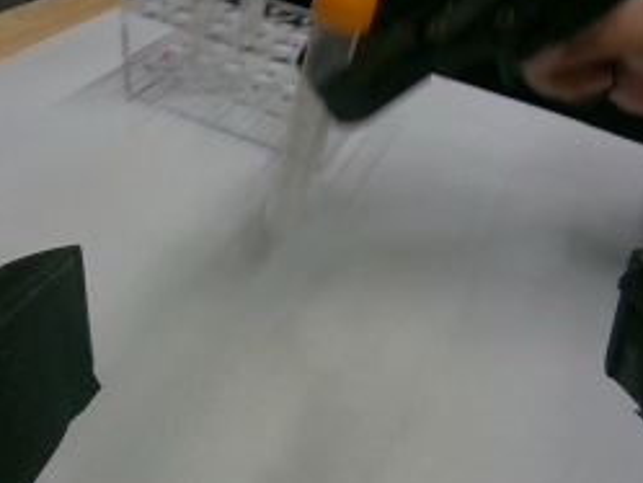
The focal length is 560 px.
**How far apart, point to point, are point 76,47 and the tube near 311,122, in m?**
0.317

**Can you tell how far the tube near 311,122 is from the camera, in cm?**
22.5

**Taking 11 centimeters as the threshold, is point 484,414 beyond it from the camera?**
yes

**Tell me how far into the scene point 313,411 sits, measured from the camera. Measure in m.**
0.244

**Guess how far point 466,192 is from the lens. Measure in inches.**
15.3

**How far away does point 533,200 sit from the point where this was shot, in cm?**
39.4

